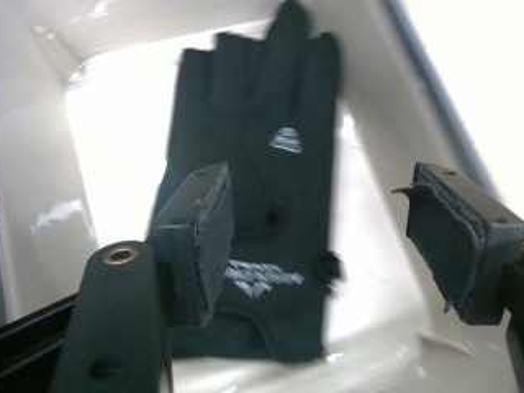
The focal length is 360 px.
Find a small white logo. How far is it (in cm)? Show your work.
Position in the image: (252, 275)
Edges: (262, 291), (265, 264)
Size in pixels = √((265 - 262)² + (291 - 264)²) = 27 px
Actual size ≈ 1.4 cm
Depth = focal length × actual size / size in pixels = 360 × 1.4 / 27 = 18.7 cm
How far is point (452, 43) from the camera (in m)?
0.282
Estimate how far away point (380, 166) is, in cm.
23.2
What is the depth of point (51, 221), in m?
0.178
